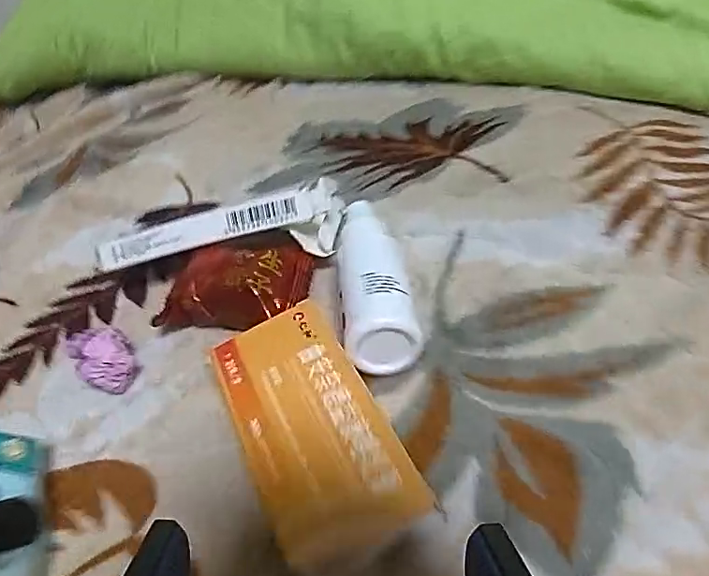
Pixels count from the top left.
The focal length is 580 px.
Depth-wise, pixel (259, 167) or the orange box at (323, 430): which comes first?

Pretty sure it's the orange box at (323, 430).

What distance is there between the orange box at (323, 430) and the bed at (102, 189)?

I'd say 0.264 m.

What depth would a depth sensor at the camera report for the bed at (102, 189)?

About 0.356 m.

